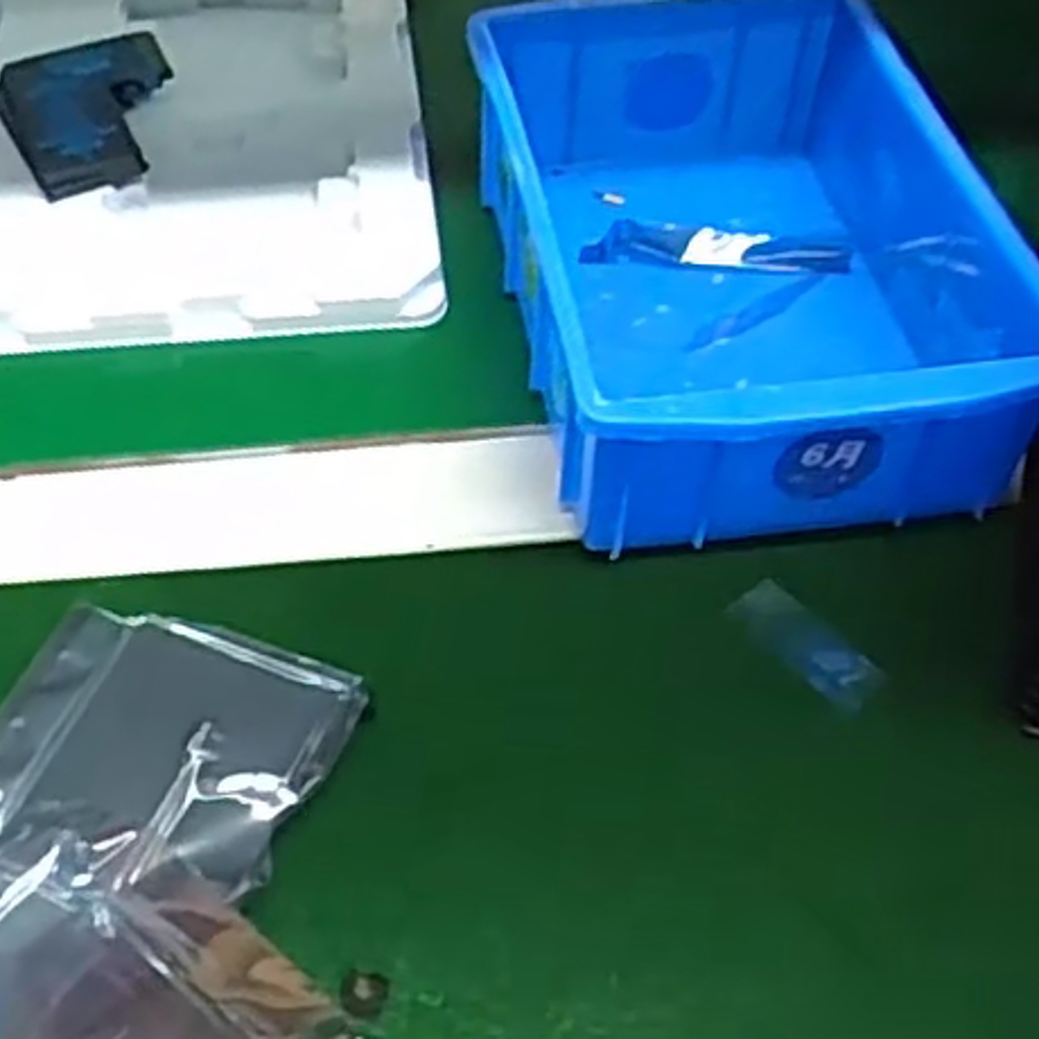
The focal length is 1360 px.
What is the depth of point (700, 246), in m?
0.446
